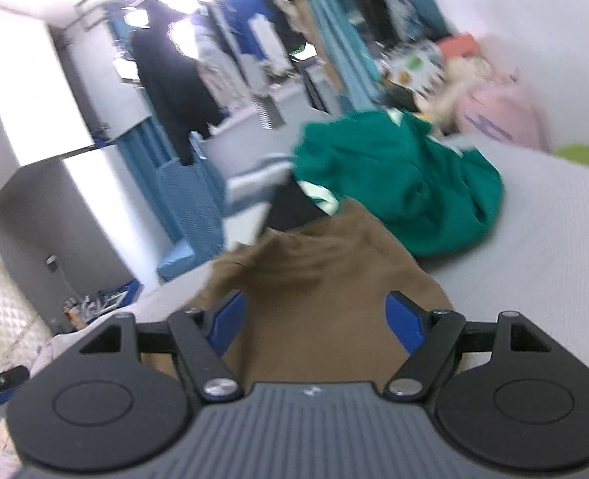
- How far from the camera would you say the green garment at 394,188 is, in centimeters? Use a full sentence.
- Along the camera's viewing axis, the green garment at 394,188 is 45.4 centimeters out.
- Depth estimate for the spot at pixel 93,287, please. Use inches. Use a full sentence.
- The z-distance from the camera to the spot at pixel 93,287 is 64.0 inches.
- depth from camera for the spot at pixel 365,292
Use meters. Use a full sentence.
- The estimated depth of the spot at pixel 365,292 from the camera is 0.382 meters.
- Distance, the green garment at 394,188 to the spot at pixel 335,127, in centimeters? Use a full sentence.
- The actual distance between the green garment at 394,188 and the spot at pixel 335,127 is close to 18.1 centimeters.
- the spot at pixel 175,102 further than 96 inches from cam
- No
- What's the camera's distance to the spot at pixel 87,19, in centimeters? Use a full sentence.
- The z-distance from the camera to the spot at pixel 87,19 is 161.5 centimeters.
